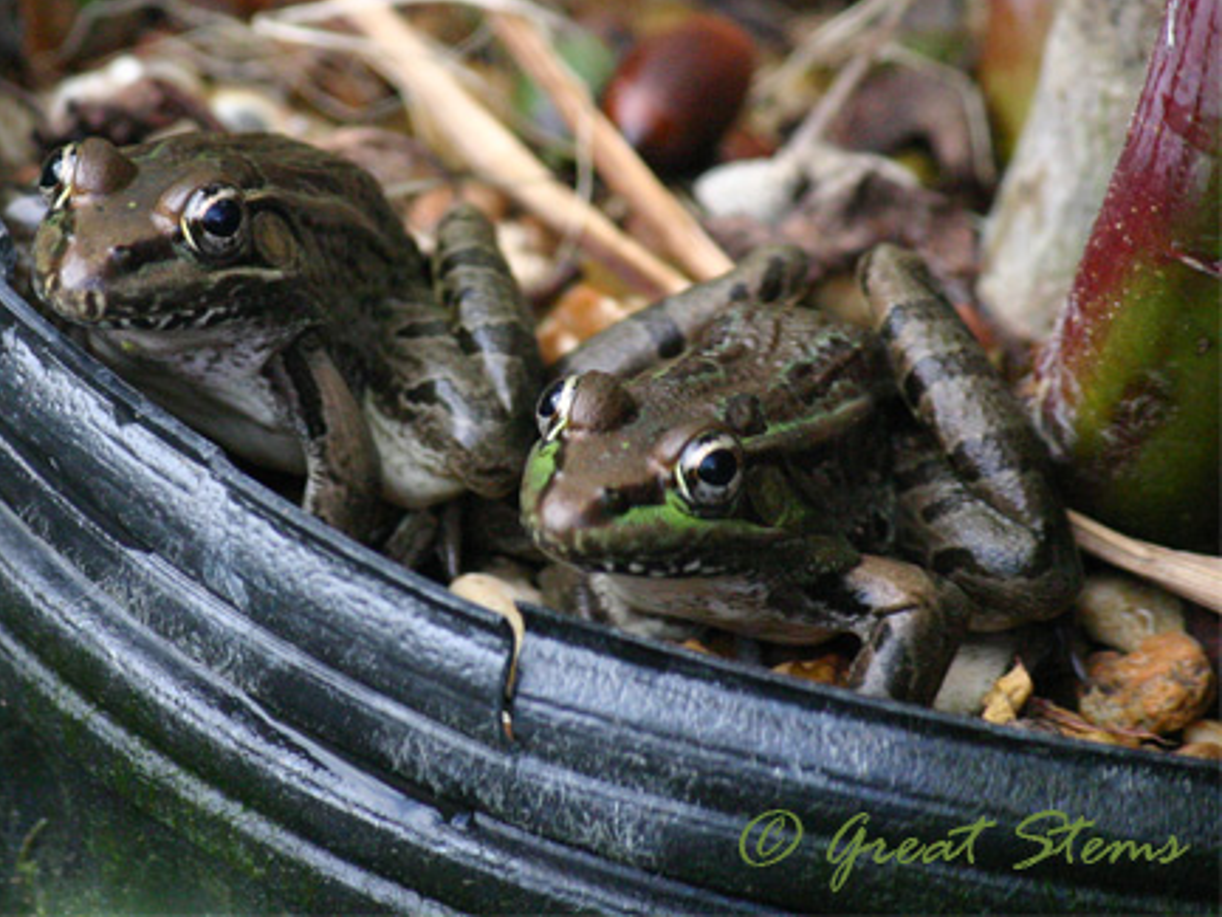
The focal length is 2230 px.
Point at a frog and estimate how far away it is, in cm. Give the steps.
Position in the image: (802, 472)
Edges: (537, 416), (1068, 529)
Size in pixels = sqrt((1068 - 537)^2 + (529 - 416)^2) = 543 px
Real size: about 5.8 cm
Distance = focal length * real size / size in pixels = 2230 * 5.8 / 543 = 23.8 cm
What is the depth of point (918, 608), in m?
0.229
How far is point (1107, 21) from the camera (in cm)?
26.6
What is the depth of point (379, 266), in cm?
26.5
